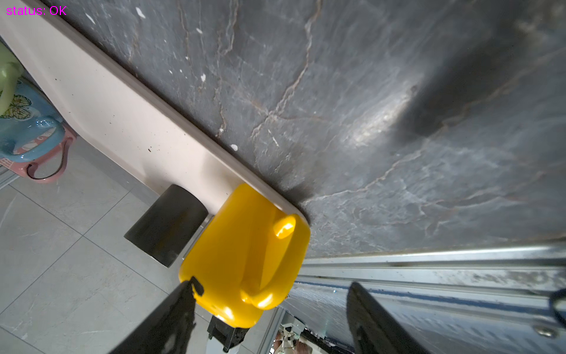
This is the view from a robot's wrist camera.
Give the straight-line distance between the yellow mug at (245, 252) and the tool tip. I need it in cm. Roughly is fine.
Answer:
7
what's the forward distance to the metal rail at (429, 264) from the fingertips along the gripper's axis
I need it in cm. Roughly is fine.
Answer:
4
